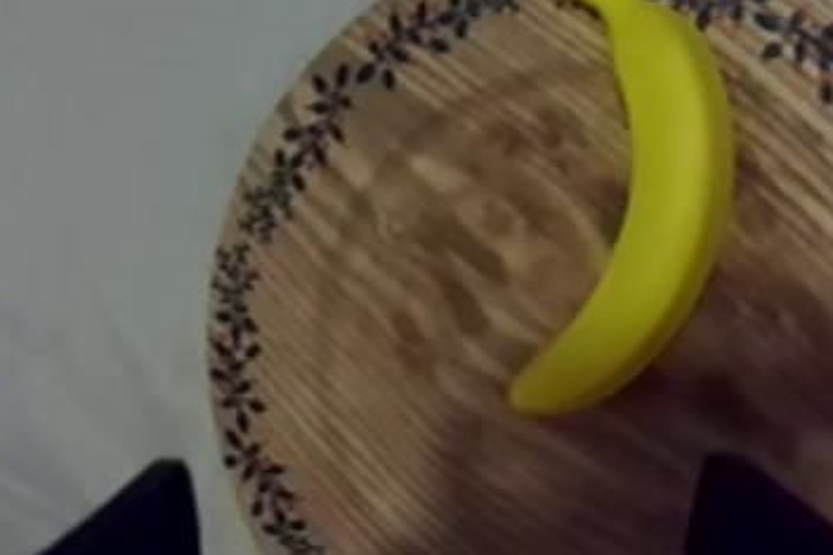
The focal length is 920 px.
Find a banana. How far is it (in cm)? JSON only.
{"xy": [647, 204], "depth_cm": 29.3}
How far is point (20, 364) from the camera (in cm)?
47.9
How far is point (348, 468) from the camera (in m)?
0.379
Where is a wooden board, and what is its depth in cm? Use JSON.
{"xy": [411, 263], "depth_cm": 36.6}
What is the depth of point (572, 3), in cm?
33.3
